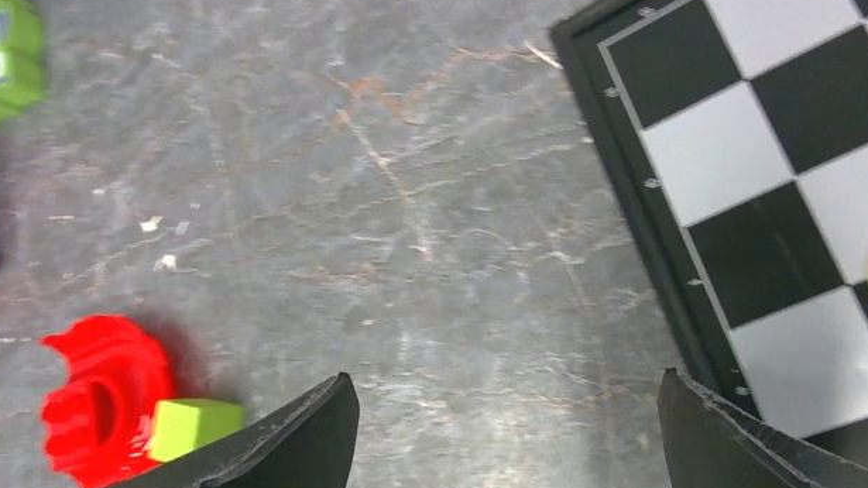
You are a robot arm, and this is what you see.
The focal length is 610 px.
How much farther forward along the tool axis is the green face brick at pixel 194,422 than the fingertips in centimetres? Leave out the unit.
4.5
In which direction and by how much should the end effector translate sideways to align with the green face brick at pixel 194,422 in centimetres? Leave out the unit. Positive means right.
-13.1
